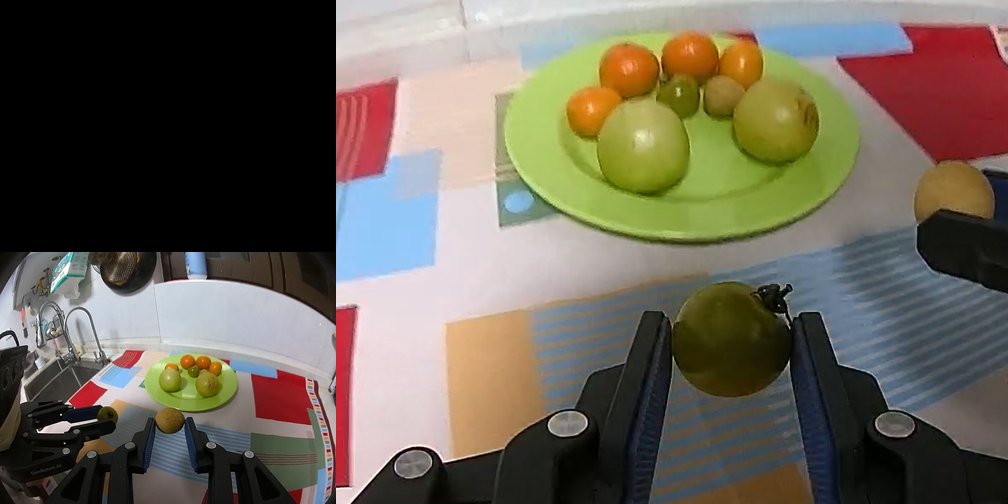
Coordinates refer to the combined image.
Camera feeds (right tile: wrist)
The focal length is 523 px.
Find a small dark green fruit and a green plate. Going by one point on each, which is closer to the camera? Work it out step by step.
Small dark green fruit: pixel (731, 338), depth ≈ 11.3 cm
Green plate: pixel (805, 176), depth ≈ 29.5 cm
Comparison: 11.3 < 29.5
Closer: small dark green fruit
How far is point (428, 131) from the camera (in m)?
0.316
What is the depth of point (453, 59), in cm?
35.6
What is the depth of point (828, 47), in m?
0.446
